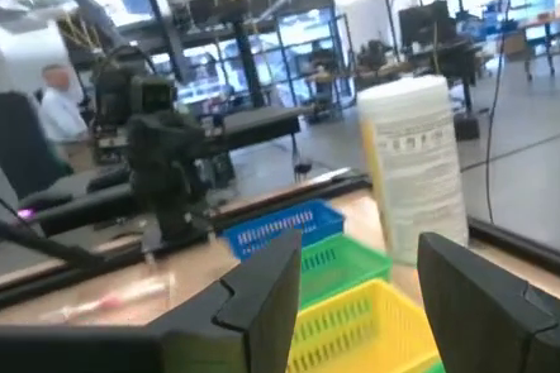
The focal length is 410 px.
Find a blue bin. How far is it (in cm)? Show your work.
Pixel: (311, 216)
Opposite edges: (232, 248), (340, 212)
Apparent size = √((340 − 232)² + (248 − 212)²) = 114 px
True size ≈ 16.7 cm
Depth = focal length × true size / apparent size = 410 × 16.7 / 114 = 60.1 cm
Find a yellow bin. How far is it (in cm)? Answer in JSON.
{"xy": [364, 344], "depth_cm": 36.4}
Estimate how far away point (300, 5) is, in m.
5.232
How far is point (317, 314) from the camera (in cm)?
35.3
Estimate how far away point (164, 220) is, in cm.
70.6
